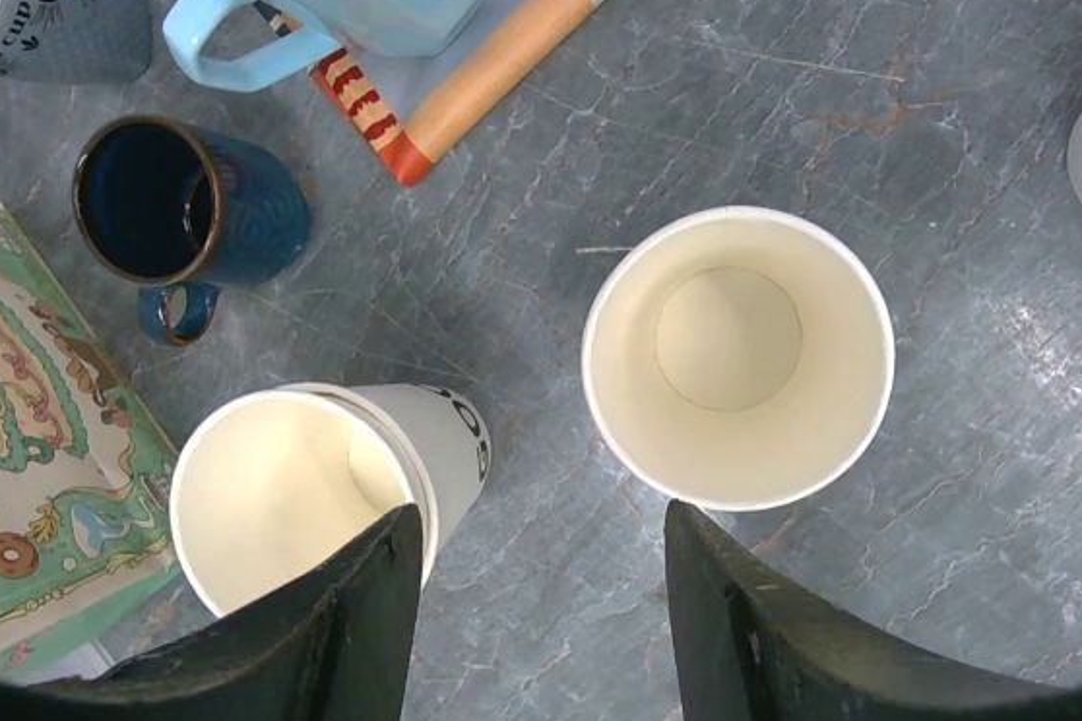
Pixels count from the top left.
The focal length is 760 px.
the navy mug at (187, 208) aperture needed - 3.0in
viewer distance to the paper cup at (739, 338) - 12.6in
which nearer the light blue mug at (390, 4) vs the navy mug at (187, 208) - The light blue mug
